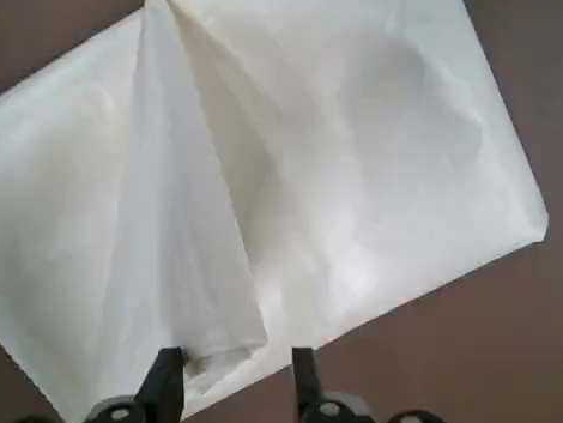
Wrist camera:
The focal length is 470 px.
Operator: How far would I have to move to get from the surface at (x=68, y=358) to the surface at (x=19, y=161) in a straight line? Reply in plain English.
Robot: The 3D distance between the surface at (x=68, y=358) and the surface at (x=19, y=161) comes to 0.135 metres.
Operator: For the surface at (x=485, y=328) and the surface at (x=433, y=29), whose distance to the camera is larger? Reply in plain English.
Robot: Out of the surface at (x=485, y=328) and the surface at (x=433, y=29), the one further from the camera is the surface at (x=485, y=328).
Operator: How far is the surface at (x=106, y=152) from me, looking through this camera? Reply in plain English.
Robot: The surface at (x=106, y=152) is at a depth of 0.274 metres.
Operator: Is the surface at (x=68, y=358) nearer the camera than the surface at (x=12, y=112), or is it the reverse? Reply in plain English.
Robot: Of the surface at (x=68, y=358) and the surface at (x=12, y=112), the shallower in depth is the surface at (x=12, y=112).
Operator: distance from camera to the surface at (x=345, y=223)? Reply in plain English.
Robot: Along the camera's viewing axis, the surface at (x=345, y=223) is 0.304 metres out.
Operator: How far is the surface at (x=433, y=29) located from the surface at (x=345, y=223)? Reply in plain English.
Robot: The distance of the surface at (x=433, y=29) from the surface at (x=345, y=223) is about 0.131 metres.
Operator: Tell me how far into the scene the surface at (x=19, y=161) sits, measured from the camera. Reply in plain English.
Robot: Relative to the camera, the surface at (x=19, y=161) sits at a depth of 0.268 metres.
